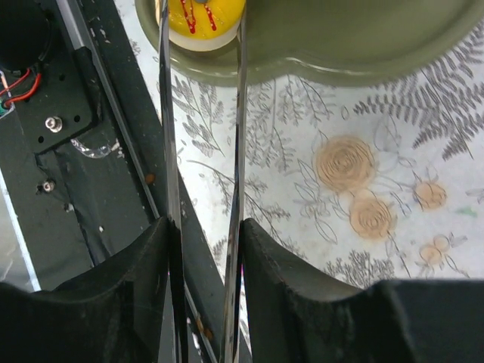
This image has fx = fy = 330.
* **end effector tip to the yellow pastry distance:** 13 cm
